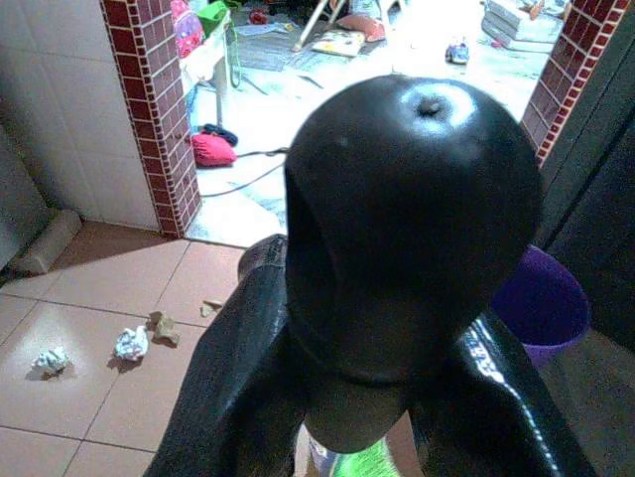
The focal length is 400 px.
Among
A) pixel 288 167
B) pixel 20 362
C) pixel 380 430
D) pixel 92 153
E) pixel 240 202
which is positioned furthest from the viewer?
pixel 240 202

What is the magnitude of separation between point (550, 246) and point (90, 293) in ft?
3.927

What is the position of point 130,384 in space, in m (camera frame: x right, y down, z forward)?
(-0.408, 0.333, 0.878)

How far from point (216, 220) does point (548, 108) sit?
952 millimetres

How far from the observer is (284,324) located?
0.205ft

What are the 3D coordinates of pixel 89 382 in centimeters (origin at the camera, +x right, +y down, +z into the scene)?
(-49.6, 32.8, 87.6)

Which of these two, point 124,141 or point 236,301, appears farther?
point 124,141

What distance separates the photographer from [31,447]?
783 millimetres

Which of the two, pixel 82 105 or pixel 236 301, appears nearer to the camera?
pixel 236 301

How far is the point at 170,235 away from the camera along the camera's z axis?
1209mm

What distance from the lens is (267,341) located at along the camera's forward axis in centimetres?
6.1

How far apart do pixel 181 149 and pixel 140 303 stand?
424 millimetres

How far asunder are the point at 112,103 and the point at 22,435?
0.731m

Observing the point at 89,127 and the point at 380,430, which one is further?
the point at 89,127

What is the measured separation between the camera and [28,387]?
861mm

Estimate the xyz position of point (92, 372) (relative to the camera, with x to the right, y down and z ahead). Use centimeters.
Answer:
(-49.8, 31.2, 89.2)

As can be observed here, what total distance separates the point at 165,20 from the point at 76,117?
33.1 cm

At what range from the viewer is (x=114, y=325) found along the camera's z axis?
3.214ft

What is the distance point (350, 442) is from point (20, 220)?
3.928ft

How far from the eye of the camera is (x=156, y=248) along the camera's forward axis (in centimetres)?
117.5

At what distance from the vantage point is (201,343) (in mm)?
68

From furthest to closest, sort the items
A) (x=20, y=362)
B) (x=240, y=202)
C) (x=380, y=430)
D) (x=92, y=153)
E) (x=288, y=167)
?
(x=240, y=202) > (x=92, y=153) > (x=20, y=362) > (x=380, y=430) > (x=288, y=167)

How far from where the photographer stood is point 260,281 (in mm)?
68
